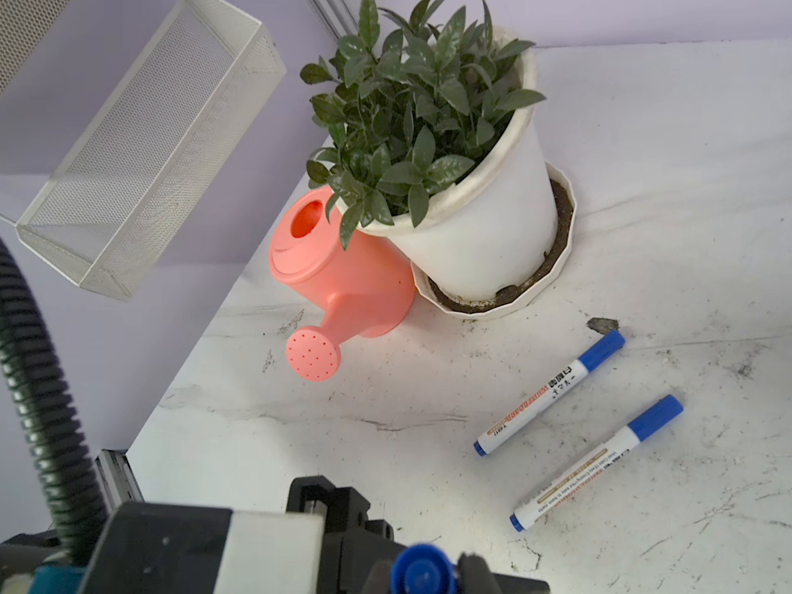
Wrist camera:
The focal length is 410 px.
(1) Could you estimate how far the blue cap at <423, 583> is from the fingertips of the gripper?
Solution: About 20 mm
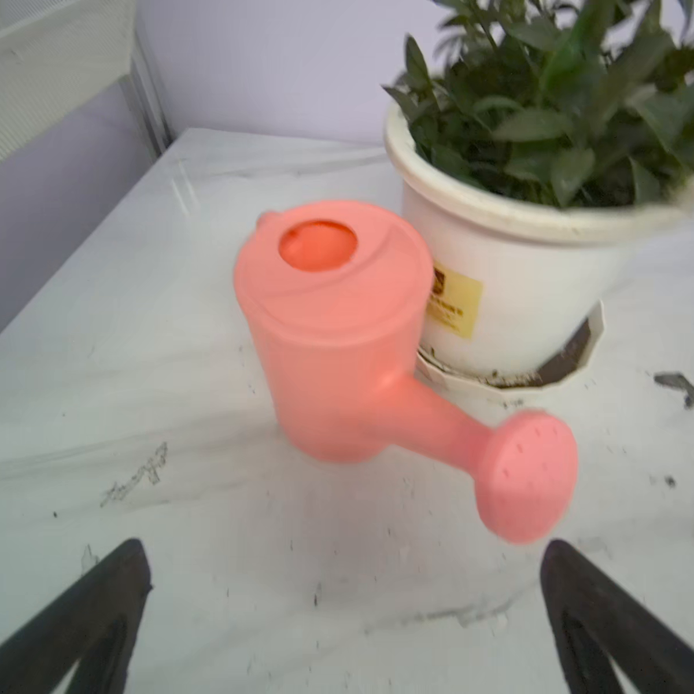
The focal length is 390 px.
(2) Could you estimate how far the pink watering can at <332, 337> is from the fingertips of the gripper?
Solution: About 83 mm
